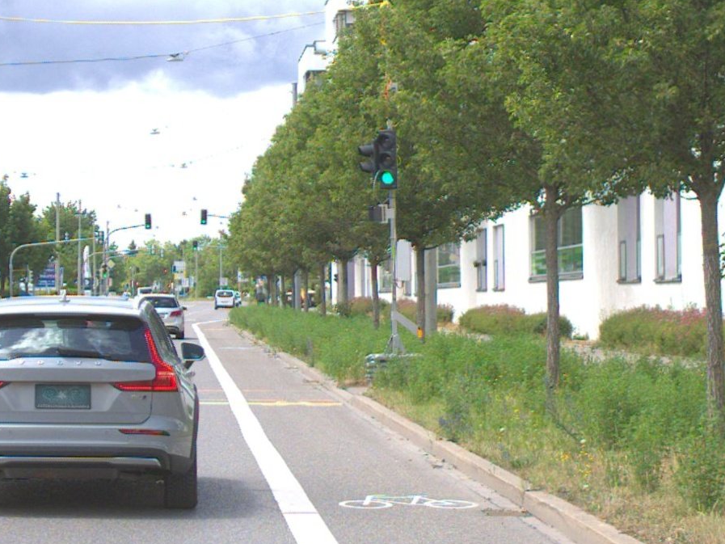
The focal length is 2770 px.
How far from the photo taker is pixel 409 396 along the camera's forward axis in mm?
35330

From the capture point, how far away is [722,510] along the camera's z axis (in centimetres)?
1675

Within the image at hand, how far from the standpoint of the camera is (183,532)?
17418mm

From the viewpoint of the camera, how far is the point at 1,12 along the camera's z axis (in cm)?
4307

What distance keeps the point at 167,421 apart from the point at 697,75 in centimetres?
564

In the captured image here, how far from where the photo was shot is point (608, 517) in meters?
17.2

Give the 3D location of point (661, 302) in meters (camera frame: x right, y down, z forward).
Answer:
(6.64, 0.68, 62.01)

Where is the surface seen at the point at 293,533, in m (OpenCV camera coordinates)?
(-0.43, 1.62, 17.26)

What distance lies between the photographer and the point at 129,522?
1806 centimetres

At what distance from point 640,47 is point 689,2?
18.9 inches

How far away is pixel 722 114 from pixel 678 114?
390 millimetres

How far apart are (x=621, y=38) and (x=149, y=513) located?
5.27 metres

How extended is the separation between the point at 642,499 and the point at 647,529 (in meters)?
1.22

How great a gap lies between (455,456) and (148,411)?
7.90m

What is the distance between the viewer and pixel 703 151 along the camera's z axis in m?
22.0

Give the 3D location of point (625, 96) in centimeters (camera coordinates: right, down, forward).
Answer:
(208, -138, 2216)

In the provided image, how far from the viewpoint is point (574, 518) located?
17998mm

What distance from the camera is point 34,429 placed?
17.8 metres
